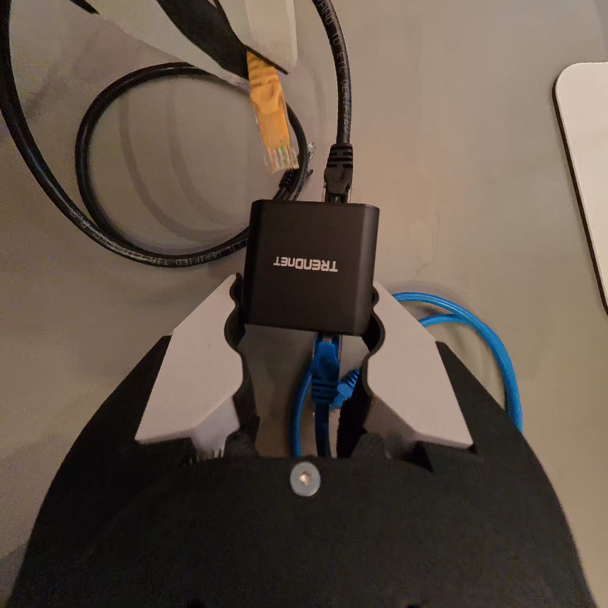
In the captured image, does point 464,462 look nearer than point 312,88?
Yes

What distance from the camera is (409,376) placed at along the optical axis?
0.076 meters

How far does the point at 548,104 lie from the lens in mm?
209

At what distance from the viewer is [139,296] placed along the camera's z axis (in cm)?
16.3

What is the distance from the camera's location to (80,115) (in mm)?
172

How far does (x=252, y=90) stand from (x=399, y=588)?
0.133 meters

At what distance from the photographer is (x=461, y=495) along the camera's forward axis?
48mm

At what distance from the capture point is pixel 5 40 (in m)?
0.099

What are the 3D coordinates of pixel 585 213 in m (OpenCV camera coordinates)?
(0.218, -0.070, 0.197)

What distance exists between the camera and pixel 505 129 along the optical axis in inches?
7.98

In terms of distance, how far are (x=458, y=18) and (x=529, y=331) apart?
25.9 centimetres

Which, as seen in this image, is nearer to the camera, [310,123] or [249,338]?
[249,338]

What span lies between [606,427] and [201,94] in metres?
0.375

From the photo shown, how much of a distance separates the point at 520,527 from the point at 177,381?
8.3cm

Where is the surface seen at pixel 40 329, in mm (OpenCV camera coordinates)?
(-161, 16, 155)

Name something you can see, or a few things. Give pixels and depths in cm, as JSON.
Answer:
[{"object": "yellow plug", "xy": [271, 121], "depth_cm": 8.9}, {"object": "small black switch", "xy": [311, 266], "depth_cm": 9.8}, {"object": "blue plug", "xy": [324, 371], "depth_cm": 9.9}]

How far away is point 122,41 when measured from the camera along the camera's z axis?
0.592 feet

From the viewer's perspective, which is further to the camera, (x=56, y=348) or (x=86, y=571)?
(x=56, y=348)
